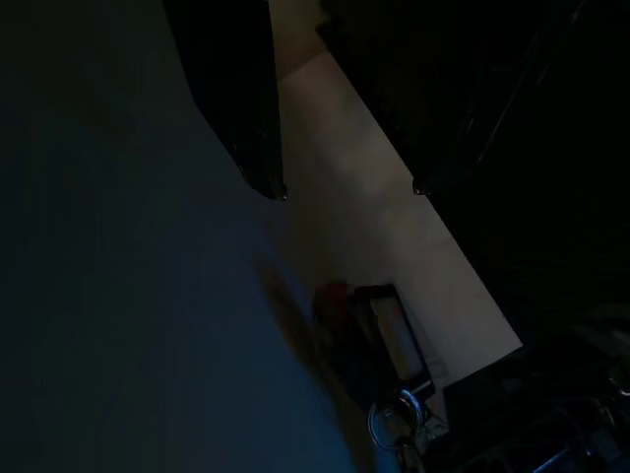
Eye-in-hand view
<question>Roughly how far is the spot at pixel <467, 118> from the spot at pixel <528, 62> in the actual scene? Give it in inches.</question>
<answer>about 0.6 in</answer>
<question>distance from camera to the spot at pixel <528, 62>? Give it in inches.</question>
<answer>about 2.6 in</answer>
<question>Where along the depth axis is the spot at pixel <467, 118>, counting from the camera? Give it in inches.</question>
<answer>about 3.0 in</answer>
